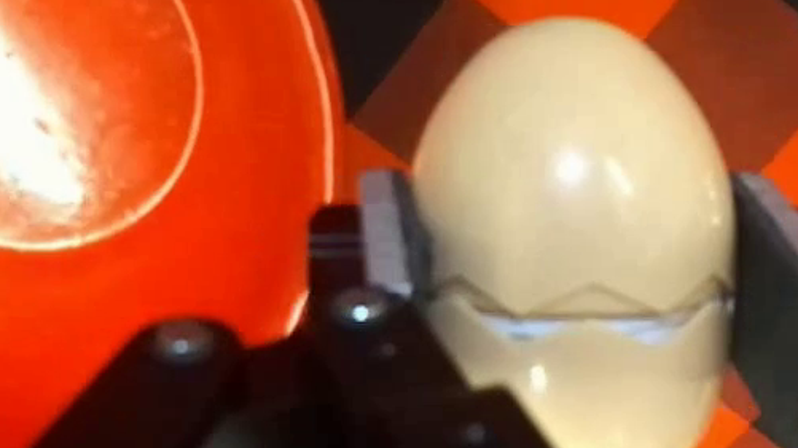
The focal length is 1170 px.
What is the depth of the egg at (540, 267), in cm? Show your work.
True span ≈ 3.9 cm
Edge pixels: (434, 281), (731, 242)
Span in the image = sqrt((731 - 434)^2 + (281 - 242)^2) = 300 px
Distance = focal length * true span / span in the image = 1170 * 3.9 / 300 = 15.2 cm
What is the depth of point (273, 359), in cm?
12.6
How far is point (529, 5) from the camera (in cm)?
26.0
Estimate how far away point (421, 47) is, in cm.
26.5
